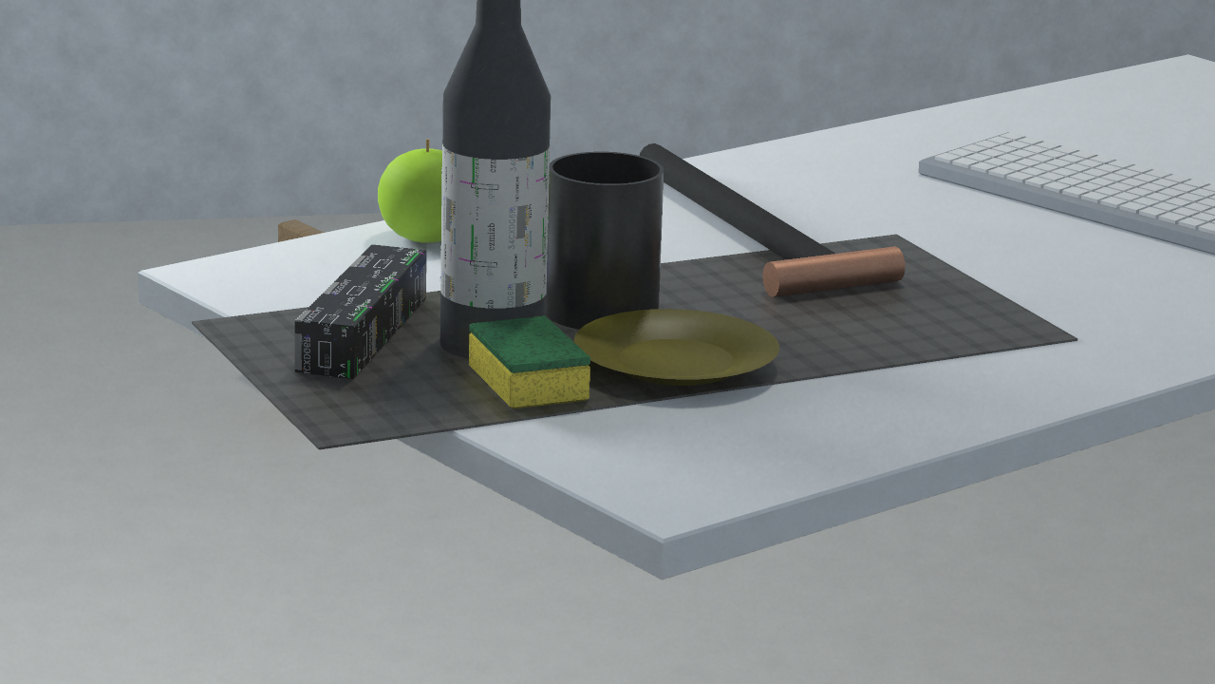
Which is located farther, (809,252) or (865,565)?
(865,565)

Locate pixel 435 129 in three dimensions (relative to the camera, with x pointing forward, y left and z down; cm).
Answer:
(523.1, 28.6, -35.2)

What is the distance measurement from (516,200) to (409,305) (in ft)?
0.521

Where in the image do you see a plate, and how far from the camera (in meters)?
(677, 346), 2.282 meters

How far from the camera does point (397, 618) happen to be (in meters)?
3.771

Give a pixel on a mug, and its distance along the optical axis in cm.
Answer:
[603, 236], 229.4 cm

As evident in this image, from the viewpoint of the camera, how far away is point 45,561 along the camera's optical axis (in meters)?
3.896

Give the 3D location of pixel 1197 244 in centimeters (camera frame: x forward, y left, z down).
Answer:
(254.6, -47.6, -7.8)

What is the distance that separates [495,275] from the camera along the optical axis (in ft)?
7.321

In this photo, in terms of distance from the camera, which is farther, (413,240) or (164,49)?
(164,49)

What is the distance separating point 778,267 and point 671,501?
0.409 meters

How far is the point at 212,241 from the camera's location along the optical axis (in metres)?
5.094

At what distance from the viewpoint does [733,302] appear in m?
2.389

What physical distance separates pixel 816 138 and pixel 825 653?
3.453ft

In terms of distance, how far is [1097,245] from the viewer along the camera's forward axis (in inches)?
100.51

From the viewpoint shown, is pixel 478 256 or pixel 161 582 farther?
pixel 161 582

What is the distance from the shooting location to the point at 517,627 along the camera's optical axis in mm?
3759

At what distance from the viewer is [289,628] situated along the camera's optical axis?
373.8 cm

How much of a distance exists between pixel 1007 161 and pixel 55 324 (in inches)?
91.14
